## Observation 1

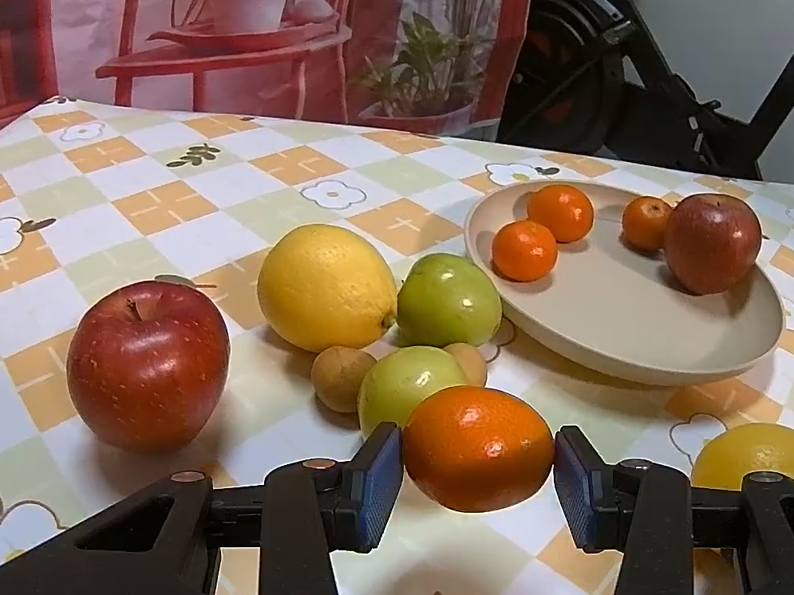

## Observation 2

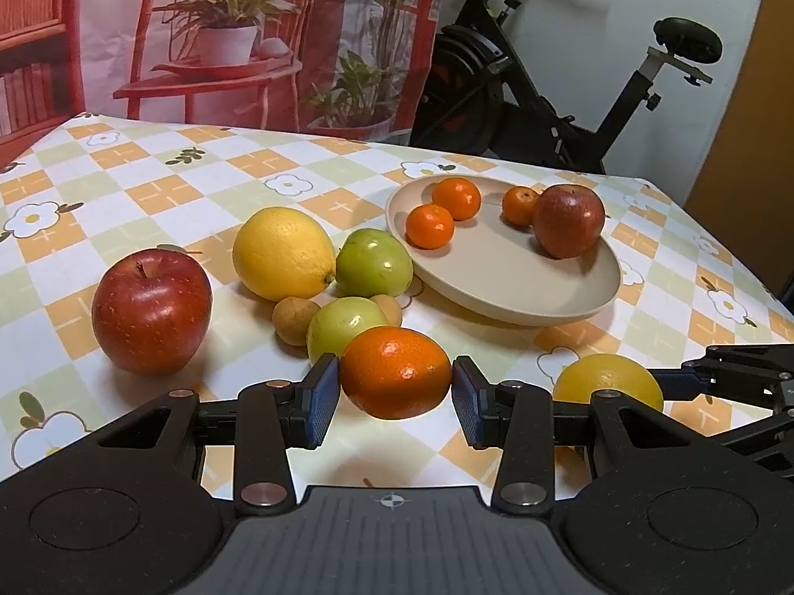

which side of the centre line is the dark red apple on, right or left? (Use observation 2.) left
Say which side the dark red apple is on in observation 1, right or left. left
